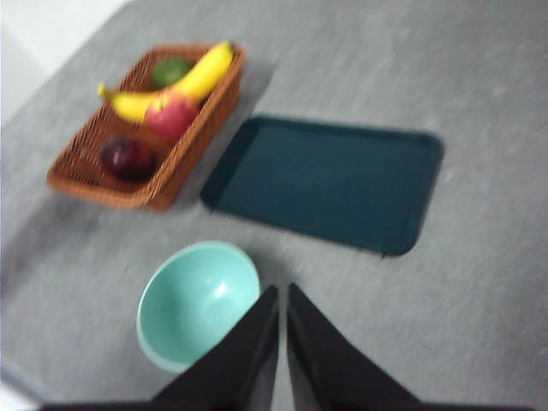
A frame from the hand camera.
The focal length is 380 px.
What is the forward (approach-axis) distance from the jaw tips to the dark green tray at pixel [353, 186]?
Options: 0.309 meters | 0.565 meters
0.309 meters
How much more must the gripper move forward for its fingers to be level with the round mint-green ceramic bowl at pixel [204, 288]?
Options: 0.438 meters | 0.132 meters | 0.798 meters | 0.240 meters
0.240 meters
Gripper pointing at the dark green tray at pixel [353, 186] with under 0.05 meters of offset from its axis?
Options: Yes | No
No
How far apart sideways are the gripper tips and the round mint-green ceramic bowl at pixel [204, 288], and in what direction?
Options: left 0.080 meters | right 0.080 meters
left 0.080 meters
